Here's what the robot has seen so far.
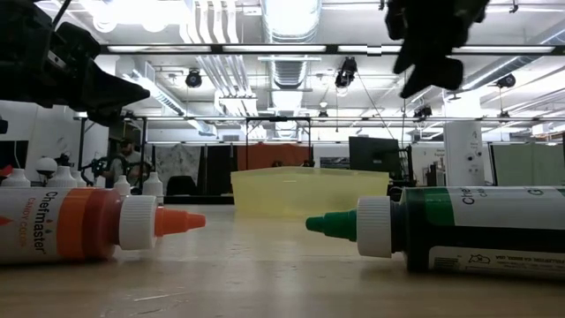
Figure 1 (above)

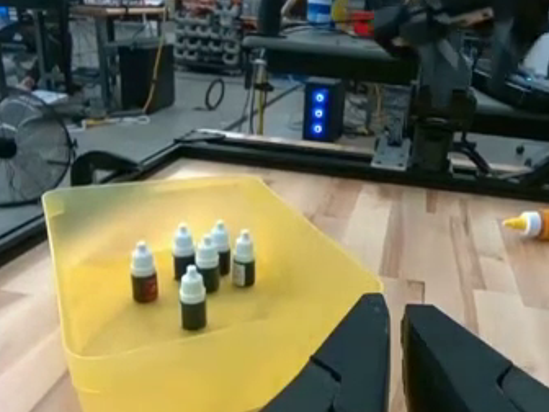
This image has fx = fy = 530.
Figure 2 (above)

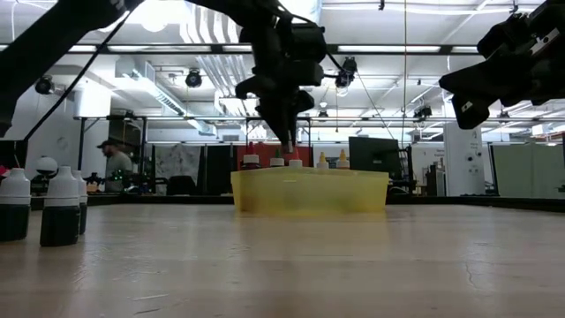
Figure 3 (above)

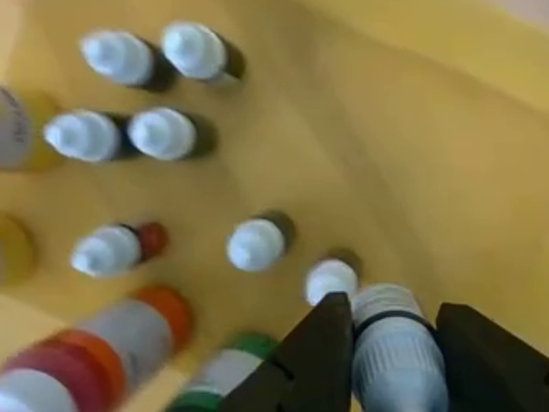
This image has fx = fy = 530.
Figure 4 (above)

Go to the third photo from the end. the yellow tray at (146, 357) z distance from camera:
0.306 meters
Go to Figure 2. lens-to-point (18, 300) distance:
0.525 meters
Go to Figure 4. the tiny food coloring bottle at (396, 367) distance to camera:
0.085 meters
